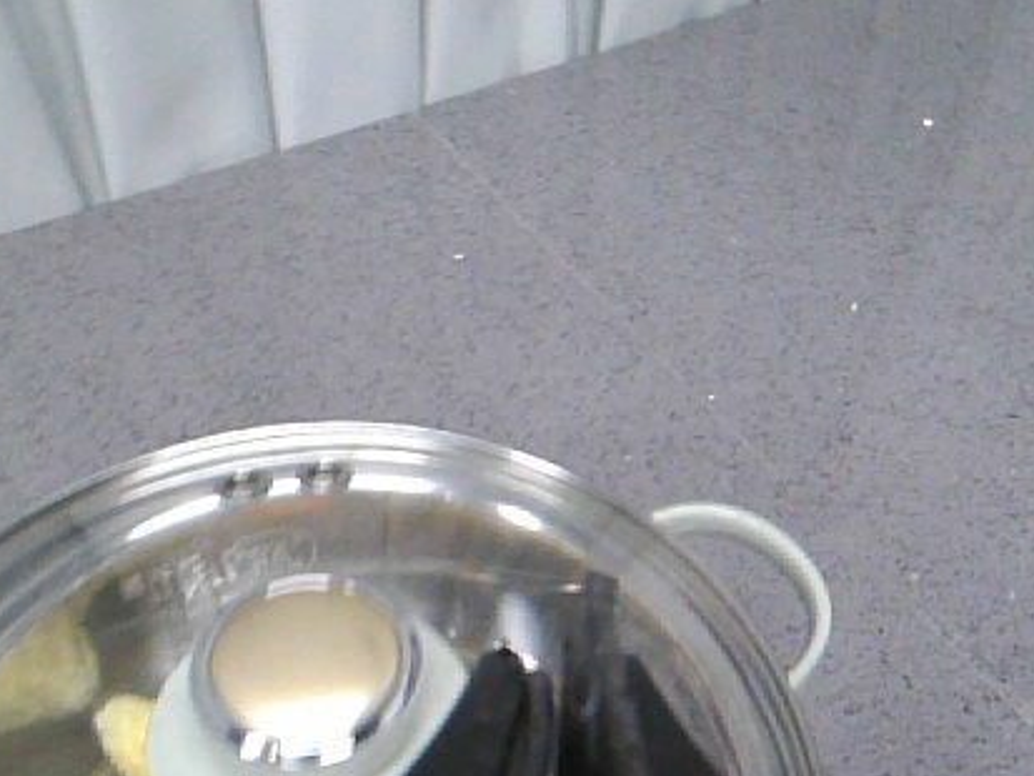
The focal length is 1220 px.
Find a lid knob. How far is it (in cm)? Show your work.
Location: (304, 667)
Opposite edges: (196, 684), (404, 672)
Size in the image = √((404 - 196)² + (684 - 672)²) = 208 px
Real size ≈ 4.1 cm
Distance from the camera = focal length · real size / size in the image = 1220 · 4.1 / 208 = 24.0 cm
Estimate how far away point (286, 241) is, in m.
0.645
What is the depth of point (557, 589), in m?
0.354
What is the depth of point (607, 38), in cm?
78.5
